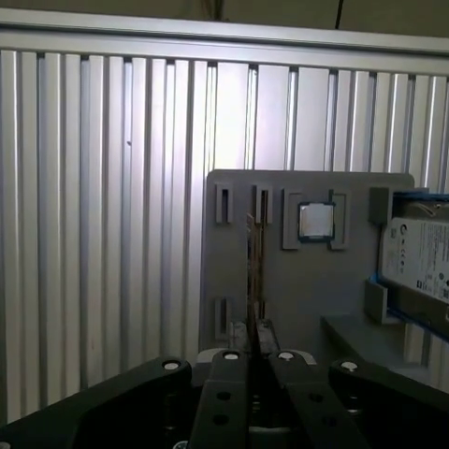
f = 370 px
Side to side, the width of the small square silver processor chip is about 32 millimetres.
